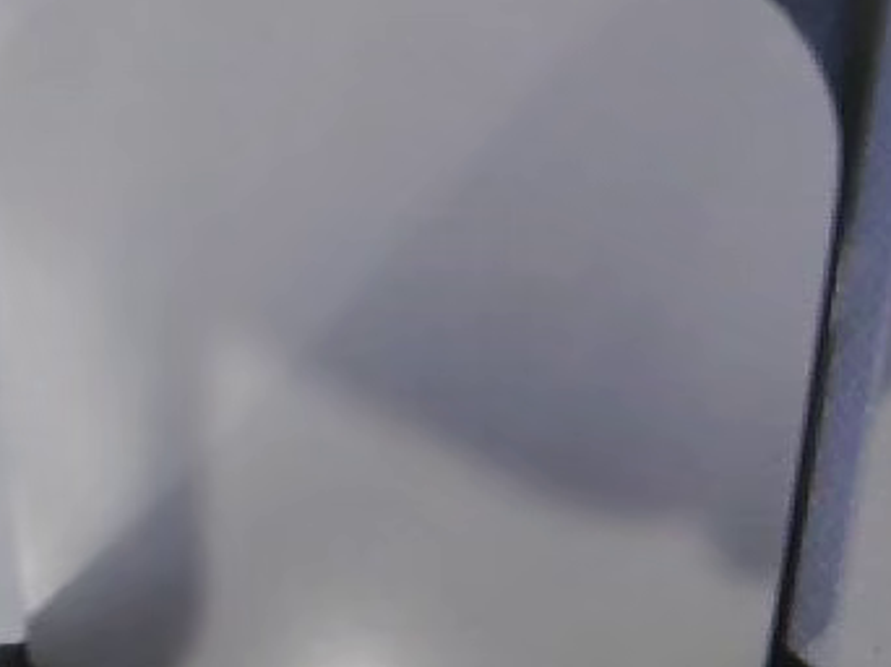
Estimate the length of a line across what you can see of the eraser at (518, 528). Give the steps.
True size: about 5.9 cm
Edge pixels: (19, 528), (788, 528)
Size in the image = 788 - 19 = 769 px
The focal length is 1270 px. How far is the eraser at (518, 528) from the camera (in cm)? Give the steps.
Distance = focal length * true size / size in the image = 1270 * 5.9 / 769 = 9.7 cm
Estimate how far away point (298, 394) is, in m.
0.10
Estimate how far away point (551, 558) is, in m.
0.10
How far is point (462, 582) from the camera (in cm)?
9.8
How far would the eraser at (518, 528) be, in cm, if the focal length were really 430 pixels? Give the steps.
Distance = focal length * true size / size in the image = 430 * 5.9 / 769 = 3.3 cm
